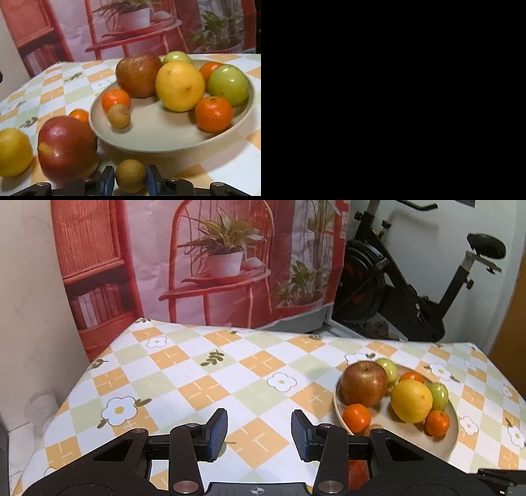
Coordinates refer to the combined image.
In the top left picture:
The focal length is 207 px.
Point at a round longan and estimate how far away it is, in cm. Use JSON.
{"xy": [131, 175], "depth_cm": 13.2}
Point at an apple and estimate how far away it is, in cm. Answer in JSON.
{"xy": [66, 148], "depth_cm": 16.9}
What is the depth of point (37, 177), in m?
0.215
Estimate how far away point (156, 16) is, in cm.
83.5
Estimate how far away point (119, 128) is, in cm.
23.4
